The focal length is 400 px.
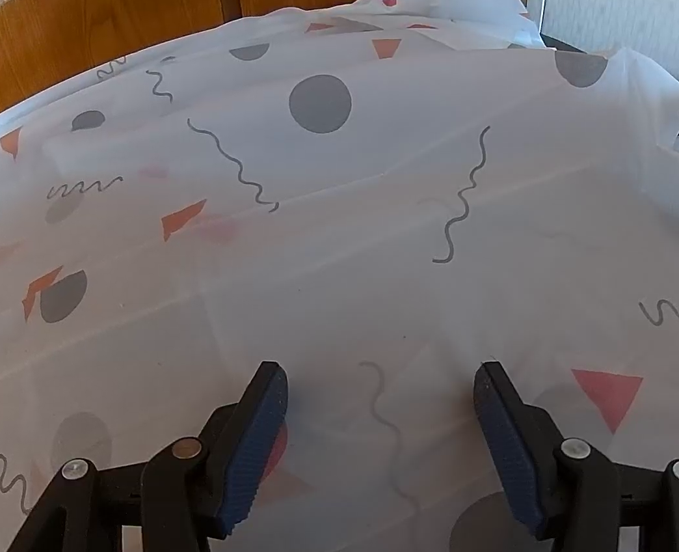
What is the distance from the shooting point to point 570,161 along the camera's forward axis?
17.1 cm

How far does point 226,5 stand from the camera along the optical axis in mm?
325

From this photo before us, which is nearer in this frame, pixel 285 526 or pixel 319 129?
pixel 285 526

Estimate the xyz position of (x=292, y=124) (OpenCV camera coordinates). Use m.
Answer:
(-0.024, -0.075, 0.188)

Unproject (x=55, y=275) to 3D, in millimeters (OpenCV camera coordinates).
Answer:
(-143, 1, 164)

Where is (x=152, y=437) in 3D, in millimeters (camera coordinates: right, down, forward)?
(-61, 52, 112)

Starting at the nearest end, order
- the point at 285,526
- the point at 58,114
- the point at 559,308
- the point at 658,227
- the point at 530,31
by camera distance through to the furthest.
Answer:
the point at 285,526, the point at 559,308, the point at 658,227, the point at 58,114, the point at 530,31

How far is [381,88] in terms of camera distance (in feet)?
0.570

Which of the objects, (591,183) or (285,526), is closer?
(285,526)

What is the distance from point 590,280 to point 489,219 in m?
0.050

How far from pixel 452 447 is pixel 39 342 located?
0.552 feet

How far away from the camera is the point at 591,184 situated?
6.63 inches

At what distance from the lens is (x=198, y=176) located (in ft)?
0.662

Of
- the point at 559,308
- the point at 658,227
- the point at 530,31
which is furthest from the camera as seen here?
the point at 530,31

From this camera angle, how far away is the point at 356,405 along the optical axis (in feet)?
0.379

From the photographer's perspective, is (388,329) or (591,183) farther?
(591,183)

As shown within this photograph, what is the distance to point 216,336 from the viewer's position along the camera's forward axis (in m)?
0.135

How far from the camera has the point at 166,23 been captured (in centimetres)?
31.4

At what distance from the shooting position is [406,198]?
0.170m

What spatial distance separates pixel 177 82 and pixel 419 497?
0.912 ft

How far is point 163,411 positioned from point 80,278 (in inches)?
3.42

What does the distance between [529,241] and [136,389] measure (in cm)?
16.0

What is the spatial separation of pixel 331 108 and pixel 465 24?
8.29 inches
